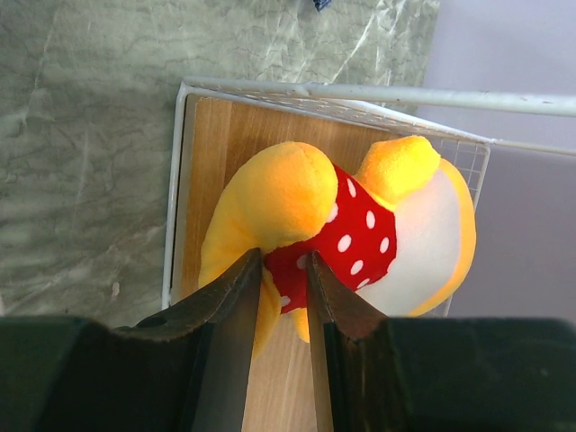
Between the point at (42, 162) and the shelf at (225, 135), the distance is 0.076 m.
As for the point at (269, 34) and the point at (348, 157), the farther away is the point at (348, 157).
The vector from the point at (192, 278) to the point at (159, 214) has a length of 0.039 m.
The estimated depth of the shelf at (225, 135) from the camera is 0.174 m.
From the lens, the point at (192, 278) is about 0.190 m away.
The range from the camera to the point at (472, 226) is 0.193 m.
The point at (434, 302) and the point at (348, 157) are 0.111 m apart.
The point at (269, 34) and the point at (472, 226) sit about 0.152 m from each other.
